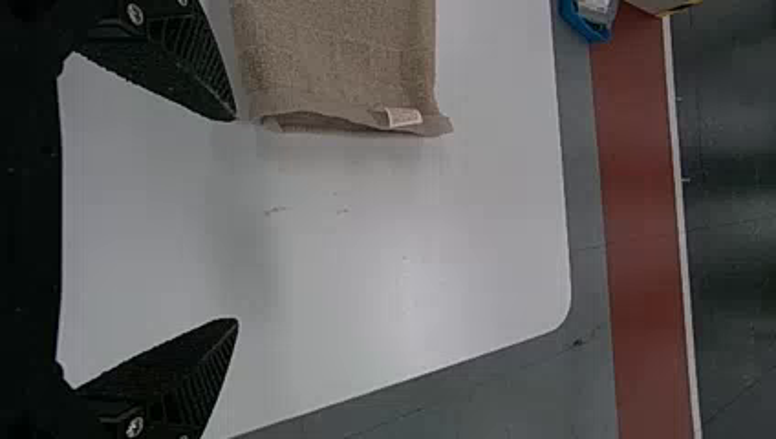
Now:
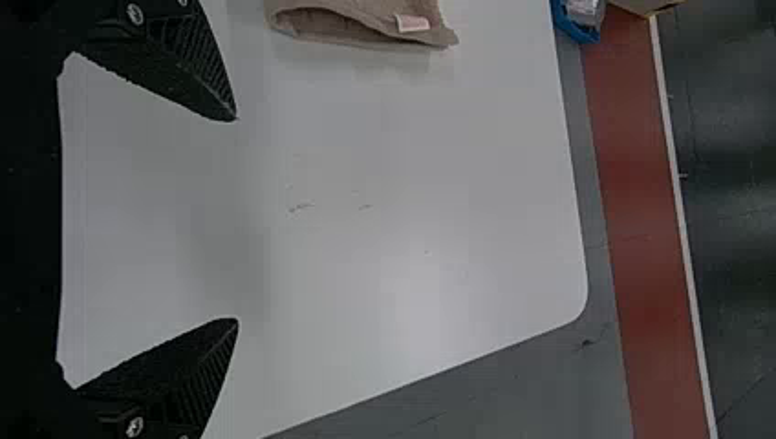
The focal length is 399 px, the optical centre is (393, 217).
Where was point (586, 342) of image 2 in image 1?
[577, 342]
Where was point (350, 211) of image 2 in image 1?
[329, 214]
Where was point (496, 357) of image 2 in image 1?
[486, 352]
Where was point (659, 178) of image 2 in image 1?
[662, 181]
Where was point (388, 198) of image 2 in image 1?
[369, 202]
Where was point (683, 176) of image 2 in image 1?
[686, 180]
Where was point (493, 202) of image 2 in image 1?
[477, 208]
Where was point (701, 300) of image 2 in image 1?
[696, 305]
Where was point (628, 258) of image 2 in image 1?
[625, 260]
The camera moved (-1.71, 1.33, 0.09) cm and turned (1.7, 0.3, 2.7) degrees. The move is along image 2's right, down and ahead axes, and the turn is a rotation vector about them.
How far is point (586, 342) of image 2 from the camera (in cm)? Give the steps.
In image 1: (577, 342)
Lens distortion: small
With the camera's turn undone = (577, 342) rotated by (-1.7, -0.3, -2.7) degrees = (582, 346)
Shift in x = 582 - 586 = -4 px, too small to triangulate
Depth by eye ≈ 178.3 cm
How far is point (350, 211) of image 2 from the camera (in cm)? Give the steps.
In image 1: (329, 214)
Lens distortion: small
With the camera's turn undone = (329, 214) rotated by (-1.7, -0.3, -2.7) degrees = (327, 229)
Shift in x = 327 - 350 = -23 px
Pixels from centre = 327 - 393 = -66 px
Depth = (focal length * move right - pixels from centre * move ahead) / shift = (399 * (-1.71) - (-66) * 0.09) / (-23) = (-682.29 - (-5.94)) / (-23) = -676.35 / (-23) = 29.4 cm
